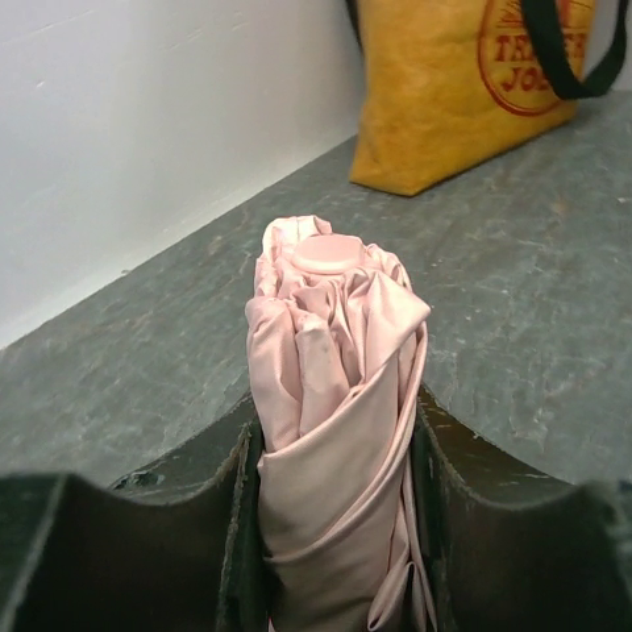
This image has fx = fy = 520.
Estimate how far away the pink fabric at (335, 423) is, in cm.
9.7
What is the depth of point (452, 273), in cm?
44.8
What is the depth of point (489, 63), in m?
0.514
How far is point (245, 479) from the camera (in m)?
0.088
